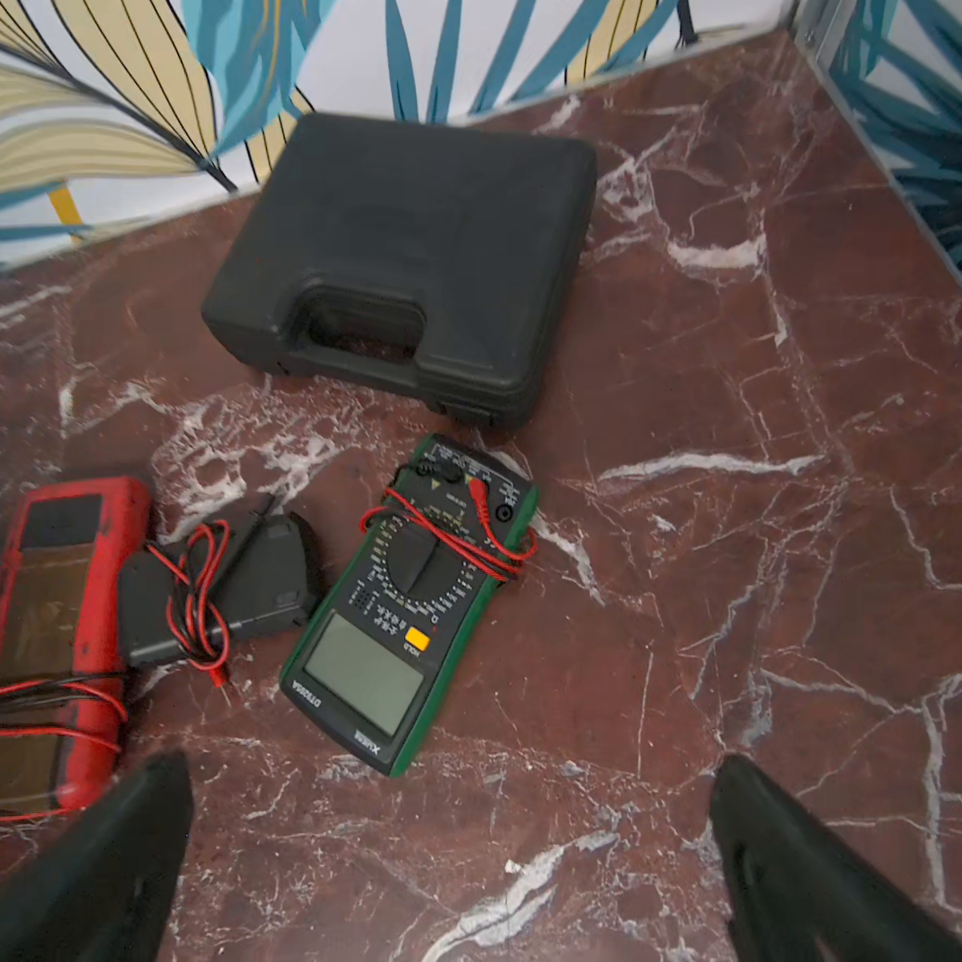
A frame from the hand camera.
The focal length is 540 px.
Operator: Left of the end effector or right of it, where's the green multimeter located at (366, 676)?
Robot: Left!
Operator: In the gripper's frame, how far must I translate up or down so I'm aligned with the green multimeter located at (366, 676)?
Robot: Shift 14.0 cm down.
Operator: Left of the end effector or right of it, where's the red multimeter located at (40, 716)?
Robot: Left!
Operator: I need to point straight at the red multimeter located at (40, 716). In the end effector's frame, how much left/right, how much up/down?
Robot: Move 23.0 cm left and 16.4 cm down.
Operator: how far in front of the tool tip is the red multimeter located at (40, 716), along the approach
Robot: 15.3 cm or so.
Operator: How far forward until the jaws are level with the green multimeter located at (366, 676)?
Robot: It's 15.9 cm.
